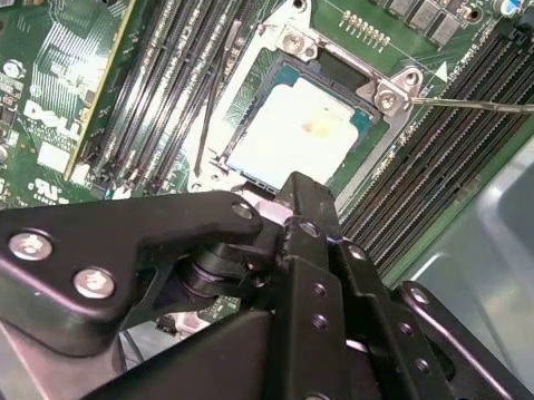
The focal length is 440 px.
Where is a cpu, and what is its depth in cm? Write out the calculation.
Location: (293, 133)
Edge pixels: (269, 184), (328, 93)
Span in pixels = √((328 - 269)² + (184 - 93)²) = 108 px
Physical span ≈ 4.9 cm
Depth = focal length × physical span / span in pixels = 440 × 4.9 / 108 = 20.0 cm
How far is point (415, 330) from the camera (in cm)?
9.9
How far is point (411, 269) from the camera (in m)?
0.239
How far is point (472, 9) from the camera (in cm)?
17.5
